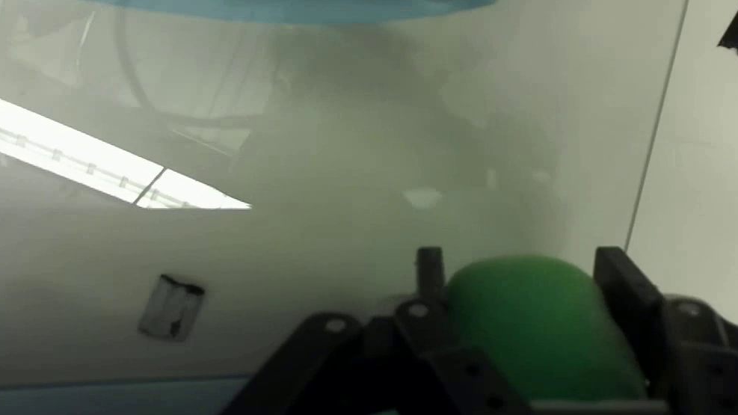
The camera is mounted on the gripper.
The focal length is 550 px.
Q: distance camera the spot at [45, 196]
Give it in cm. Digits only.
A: 20.4
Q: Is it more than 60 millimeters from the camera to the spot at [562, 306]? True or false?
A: true
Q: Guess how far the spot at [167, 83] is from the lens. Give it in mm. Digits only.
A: 193
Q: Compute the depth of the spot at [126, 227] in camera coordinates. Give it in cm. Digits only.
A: 21.1
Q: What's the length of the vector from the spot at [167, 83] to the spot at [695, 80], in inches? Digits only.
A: 7.9
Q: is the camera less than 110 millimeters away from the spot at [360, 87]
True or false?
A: false
